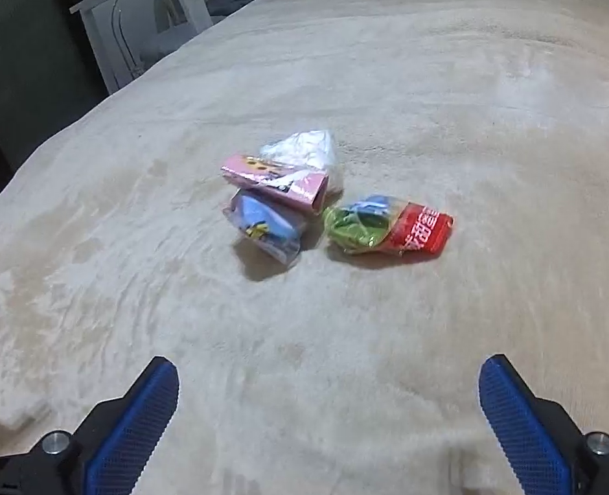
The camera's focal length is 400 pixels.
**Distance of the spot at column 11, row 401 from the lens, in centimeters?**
22.8 cm

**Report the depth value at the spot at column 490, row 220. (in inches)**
8.8 in

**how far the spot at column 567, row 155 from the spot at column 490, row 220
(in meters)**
0.106 m

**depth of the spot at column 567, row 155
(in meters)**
0.250 m

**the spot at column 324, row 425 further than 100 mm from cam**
yes

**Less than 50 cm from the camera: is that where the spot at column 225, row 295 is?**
yes

